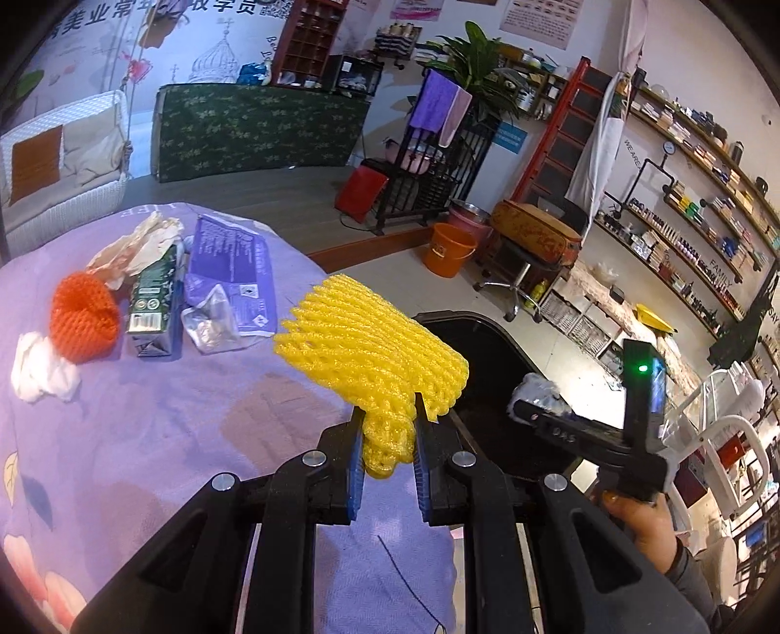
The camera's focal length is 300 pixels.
Operator: If you swept your gaze across the photo from one side edge to the other, which edge, right or left, should you start from to reach the green carton at (153,303) as late as possible?
Robot: right
Operator: Which side of the green carton at (153,303) do I nudge, right or left, so it ends up farther from the middle of the image?
Robot: right
